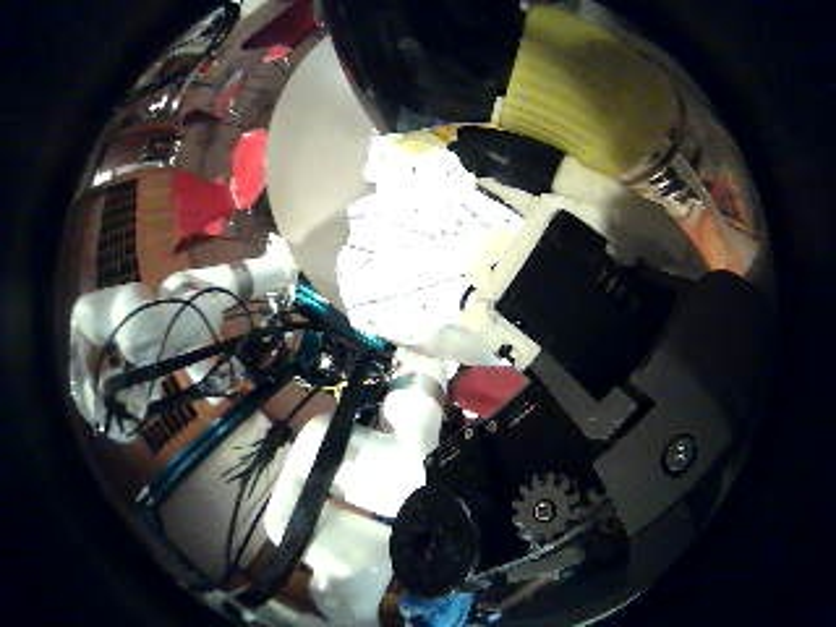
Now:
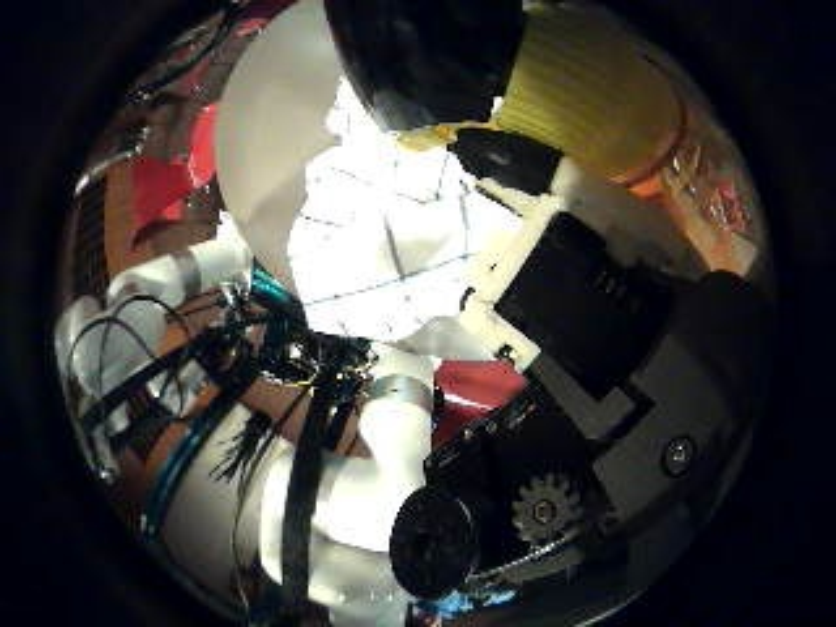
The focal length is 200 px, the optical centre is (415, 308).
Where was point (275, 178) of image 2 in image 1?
[322, 212]
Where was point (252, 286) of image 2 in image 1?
[295, 298]
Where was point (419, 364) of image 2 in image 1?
[436, 366]
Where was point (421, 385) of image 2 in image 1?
[437, 383]
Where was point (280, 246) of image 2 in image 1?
[326, 266]
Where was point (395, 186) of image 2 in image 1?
[415, 225]
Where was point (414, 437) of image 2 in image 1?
[425, 420]
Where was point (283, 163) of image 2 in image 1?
[329, 200]
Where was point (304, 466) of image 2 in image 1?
[333, 431]
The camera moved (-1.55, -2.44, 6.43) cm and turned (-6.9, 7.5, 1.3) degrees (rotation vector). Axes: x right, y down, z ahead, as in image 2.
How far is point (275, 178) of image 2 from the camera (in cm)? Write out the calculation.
Same point in image 1: (322, 212)
Lens distortion: too large to triangulate
Depth ≈ 21.8 cm
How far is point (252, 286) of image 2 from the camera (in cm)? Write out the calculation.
Same point in image 1: (295, 298)
Lens distortion: too large to triangulate
Depth ≈ 38.5 cm
